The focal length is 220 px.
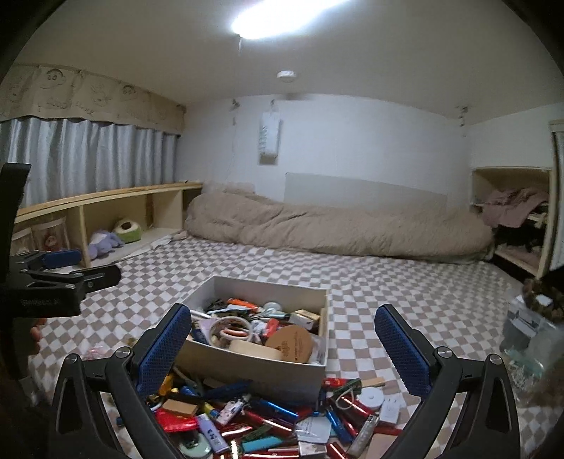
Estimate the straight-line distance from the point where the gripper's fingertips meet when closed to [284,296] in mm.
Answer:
432

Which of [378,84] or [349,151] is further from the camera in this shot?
[349,151]

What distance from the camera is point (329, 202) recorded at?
1.391 metres

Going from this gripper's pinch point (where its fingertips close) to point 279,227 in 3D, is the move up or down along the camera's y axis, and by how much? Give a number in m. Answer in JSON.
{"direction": "up", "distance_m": 0.120}

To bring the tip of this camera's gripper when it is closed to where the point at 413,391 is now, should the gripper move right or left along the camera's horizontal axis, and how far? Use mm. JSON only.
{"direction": "right", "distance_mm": 51}

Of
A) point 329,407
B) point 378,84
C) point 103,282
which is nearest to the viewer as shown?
point 103,282

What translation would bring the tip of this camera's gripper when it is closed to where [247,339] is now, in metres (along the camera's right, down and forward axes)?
(-0.067, 0.139, 0.236)

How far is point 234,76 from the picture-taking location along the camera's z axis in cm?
97.1

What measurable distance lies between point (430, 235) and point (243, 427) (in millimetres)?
1187

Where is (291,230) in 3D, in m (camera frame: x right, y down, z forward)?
(0.039, -0.065, 1.180)

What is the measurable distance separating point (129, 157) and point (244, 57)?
0.879 m

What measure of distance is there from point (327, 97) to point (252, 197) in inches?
33.47

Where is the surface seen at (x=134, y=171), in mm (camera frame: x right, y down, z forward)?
(-951, -450, 1092)

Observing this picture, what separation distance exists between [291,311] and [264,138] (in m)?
1.098

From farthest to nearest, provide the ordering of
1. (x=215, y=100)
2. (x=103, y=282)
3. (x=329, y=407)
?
1. (x=215, y=100)
2. (x=329, y=407)
3. (x=103, y=282)

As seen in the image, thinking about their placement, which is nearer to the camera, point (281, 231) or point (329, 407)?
point (329, 407)

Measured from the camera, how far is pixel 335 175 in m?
1.341

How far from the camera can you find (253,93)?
1.232 metres

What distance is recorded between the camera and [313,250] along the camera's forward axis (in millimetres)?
1136

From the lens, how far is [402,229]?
3.412 ft

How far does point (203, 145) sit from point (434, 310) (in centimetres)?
169.4

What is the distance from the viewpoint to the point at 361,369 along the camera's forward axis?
1.282ft

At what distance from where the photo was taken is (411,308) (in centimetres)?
61.7

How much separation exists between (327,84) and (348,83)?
0.132 m

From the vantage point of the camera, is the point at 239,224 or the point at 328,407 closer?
the point at 328,407

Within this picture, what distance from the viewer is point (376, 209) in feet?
4.411

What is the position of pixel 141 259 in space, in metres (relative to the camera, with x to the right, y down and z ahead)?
(-0.633, 0.075, 0.817)
